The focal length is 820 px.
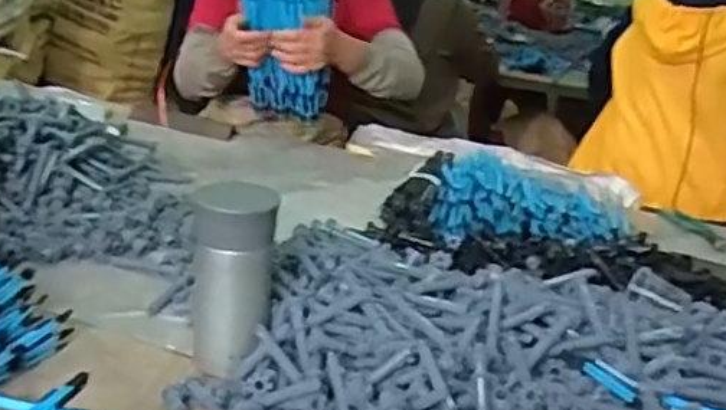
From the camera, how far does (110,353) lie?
0.766 meters

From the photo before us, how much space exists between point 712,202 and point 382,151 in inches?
35.30

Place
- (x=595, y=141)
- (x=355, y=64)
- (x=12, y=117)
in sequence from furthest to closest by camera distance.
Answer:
(x=595, y=141) → (x=355, y=64) → (x=12, y=117)

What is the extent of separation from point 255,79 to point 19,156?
532mm

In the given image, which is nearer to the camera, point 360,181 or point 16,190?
point 16,190

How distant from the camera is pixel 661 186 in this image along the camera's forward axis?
1924mm

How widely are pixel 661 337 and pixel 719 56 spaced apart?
1291 mm

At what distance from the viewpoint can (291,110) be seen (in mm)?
1508

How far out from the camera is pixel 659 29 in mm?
1811

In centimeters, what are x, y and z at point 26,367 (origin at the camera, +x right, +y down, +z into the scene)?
(-29.8, 14.4, 72.8)

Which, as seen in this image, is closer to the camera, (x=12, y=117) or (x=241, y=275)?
(x=241, y=275)

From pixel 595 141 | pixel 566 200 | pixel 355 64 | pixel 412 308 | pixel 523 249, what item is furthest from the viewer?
pixel 595 141

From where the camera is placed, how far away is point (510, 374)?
2.155 feet

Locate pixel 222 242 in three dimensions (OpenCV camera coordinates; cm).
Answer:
(-12.1, 3.2, 70.5)

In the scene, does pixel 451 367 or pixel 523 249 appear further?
pixel 523 249

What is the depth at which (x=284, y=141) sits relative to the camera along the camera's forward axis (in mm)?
1494

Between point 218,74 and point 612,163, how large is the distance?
100.0cm

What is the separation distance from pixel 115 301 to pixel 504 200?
1.773ft

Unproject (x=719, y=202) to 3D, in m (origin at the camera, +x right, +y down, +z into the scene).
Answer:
(0.834, -0.007, 1.920)

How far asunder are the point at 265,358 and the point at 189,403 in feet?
0.251

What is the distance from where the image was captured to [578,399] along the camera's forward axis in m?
0.617

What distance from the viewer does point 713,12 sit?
183.7 centimetres

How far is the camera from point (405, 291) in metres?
0.761
